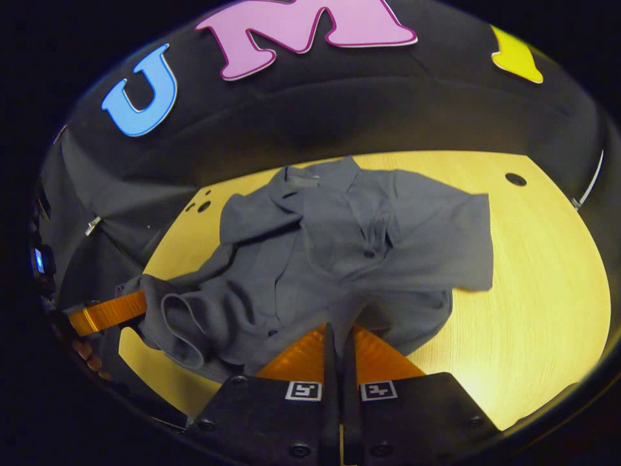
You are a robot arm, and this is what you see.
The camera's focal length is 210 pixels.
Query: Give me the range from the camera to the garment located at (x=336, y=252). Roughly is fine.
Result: 10 inches.
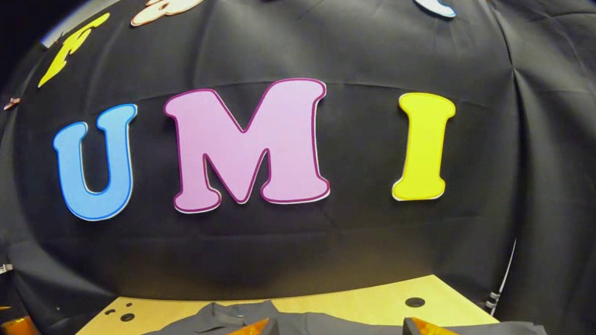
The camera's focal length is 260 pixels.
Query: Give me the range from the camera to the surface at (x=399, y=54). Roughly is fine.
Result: 22 inches.
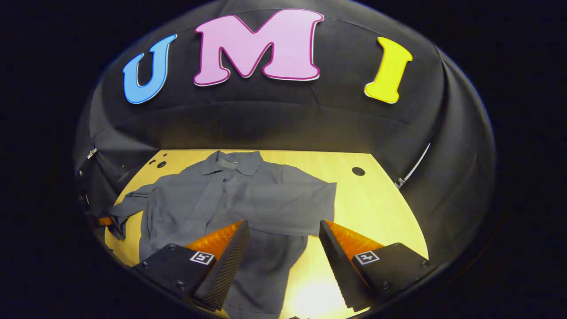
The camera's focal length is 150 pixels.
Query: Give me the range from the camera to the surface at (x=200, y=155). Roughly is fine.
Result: 22 inches.
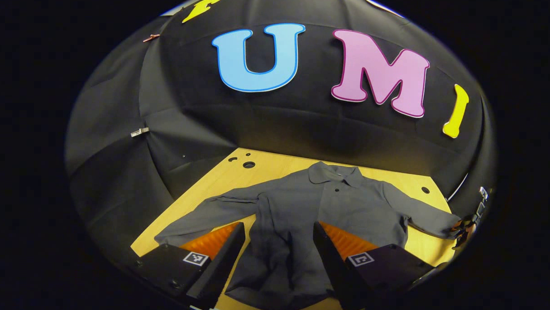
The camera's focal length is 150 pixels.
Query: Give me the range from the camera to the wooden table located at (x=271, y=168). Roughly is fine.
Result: 23 inches.
